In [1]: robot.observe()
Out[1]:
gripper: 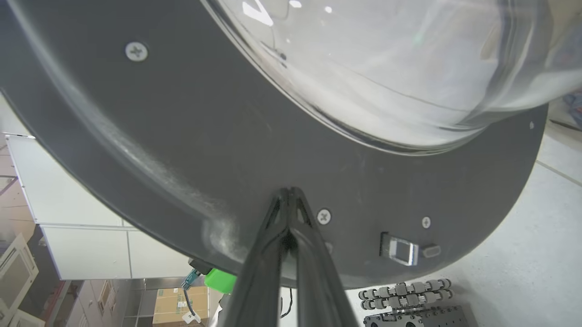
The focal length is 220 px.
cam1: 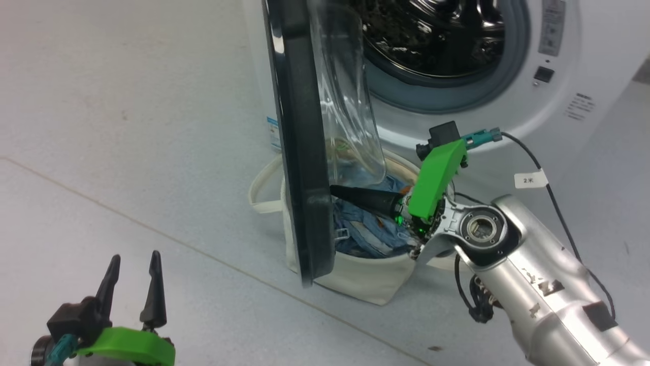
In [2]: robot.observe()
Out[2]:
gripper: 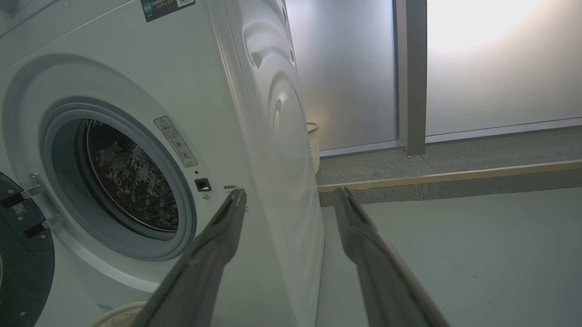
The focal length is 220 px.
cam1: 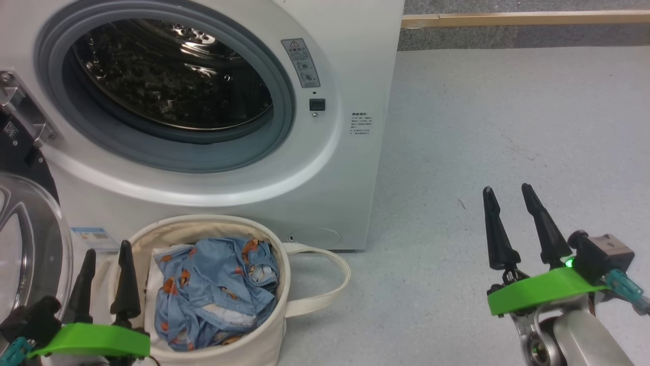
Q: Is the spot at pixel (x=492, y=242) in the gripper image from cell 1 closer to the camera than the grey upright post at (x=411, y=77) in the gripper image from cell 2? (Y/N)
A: Y
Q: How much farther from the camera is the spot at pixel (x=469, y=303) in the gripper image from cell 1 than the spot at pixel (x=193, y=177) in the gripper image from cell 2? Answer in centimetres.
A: 7.2
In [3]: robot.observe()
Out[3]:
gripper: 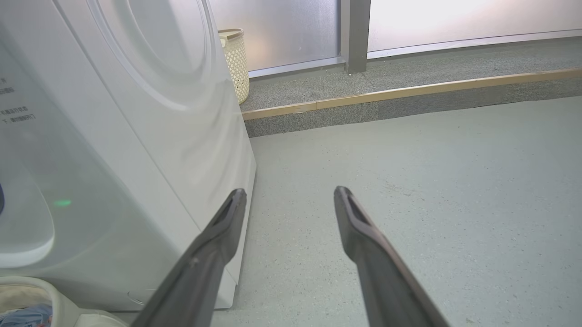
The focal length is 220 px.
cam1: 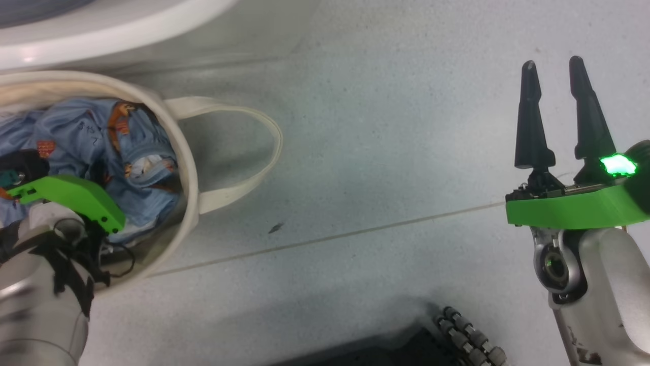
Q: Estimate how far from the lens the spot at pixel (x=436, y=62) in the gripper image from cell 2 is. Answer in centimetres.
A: 100.5
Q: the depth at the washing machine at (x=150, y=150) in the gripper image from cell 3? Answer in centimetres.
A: 24.5
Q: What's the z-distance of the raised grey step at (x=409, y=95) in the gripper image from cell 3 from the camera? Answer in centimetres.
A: 82.6
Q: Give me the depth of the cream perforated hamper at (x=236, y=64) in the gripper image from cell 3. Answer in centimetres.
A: 77.7
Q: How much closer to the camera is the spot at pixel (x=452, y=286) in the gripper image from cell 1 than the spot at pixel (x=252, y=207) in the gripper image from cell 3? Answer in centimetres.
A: 17.3
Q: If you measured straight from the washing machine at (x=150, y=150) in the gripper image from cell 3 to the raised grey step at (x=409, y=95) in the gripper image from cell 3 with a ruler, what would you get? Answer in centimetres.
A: 87.0
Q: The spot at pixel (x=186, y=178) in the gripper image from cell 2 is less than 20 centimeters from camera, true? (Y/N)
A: N
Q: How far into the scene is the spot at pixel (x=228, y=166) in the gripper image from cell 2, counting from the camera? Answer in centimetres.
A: 30.5
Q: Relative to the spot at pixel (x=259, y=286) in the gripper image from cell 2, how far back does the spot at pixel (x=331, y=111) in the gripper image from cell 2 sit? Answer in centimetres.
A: 83.9
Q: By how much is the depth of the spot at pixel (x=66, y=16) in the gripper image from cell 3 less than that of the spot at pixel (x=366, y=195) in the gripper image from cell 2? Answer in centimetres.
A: 83.6
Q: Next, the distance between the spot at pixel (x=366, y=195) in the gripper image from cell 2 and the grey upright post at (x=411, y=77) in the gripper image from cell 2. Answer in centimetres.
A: 55.7
